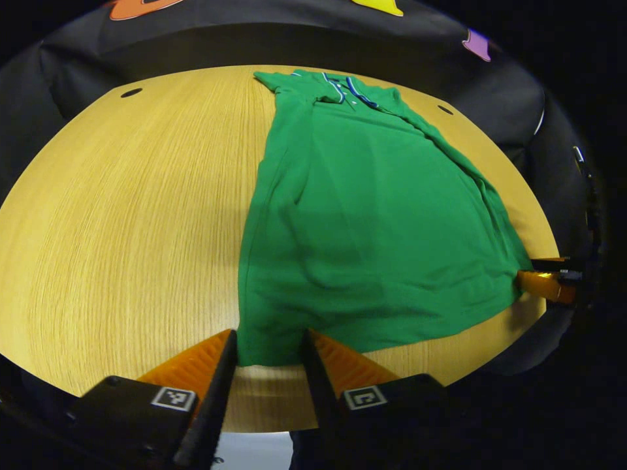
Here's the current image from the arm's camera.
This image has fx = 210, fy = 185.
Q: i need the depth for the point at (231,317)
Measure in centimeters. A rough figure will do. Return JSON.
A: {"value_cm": 12}
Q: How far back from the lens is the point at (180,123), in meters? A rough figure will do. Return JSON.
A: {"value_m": 0.18}
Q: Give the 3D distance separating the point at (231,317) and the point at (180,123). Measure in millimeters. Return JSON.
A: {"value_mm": 253}
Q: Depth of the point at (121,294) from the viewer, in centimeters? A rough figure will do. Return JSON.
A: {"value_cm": 10}
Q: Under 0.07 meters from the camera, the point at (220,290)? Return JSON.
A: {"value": false}
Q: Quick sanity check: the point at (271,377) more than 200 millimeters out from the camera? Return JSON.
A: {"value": false}
